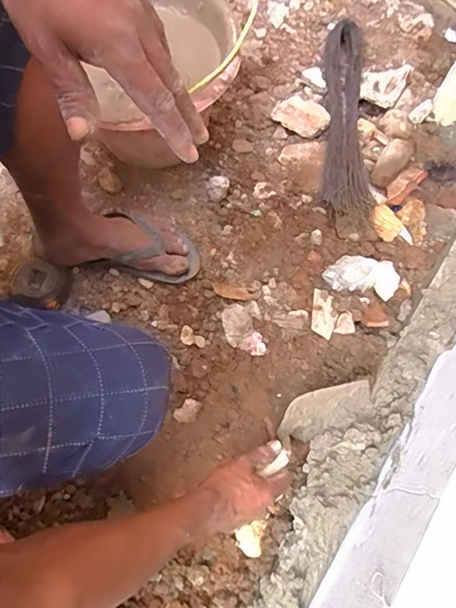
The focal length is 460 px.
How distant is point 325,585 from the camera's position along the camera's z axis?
556mm

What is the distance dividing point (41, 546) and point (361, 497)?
15.93 inches

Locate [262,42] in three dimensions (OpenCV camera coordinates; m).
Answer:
(0.073, -0.550, 0.965)

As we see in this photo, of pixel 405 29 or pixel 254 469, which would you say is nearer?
pixel 254 469

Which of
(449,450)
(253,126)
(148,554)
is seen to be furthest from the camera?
(253,126)

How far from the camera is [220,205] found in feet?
2.669

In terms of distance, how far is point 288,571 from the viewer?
1.858ft

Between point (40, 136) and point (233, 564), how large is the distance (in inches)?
22.70

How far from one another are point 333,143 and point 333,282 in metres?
0.268

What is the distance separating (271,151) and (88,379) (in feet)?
2.043

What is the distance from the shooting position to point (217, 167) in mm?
836

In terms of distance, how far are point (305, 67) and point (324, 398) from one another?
694mm

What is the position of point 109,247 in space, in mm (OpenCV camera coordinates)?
(-179, -86, 693)

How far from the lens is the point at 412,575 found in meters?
0.425

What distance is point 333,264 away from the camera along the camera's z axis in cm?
80.0

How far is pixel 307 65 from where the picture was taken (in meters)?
0.946

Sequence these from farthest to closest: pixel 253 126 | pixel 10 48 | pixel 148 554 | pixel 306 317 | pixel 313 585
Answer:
pixel 253 126, pixel 306 317, pixel 313 585, pixel 148 554, pixel 10 48

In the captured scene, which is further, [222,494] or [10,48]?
[222,494]

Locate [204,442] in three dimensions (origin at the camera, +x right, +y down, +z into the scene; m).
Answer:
(-0.035, 0.206, 0.682)

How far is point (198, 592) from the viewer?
601 mm

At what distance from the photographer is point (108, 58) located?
268 millimetres

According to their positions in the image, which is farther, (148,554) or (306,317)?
(306,317)

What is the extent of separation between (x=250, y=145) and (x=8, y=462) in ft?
2.249
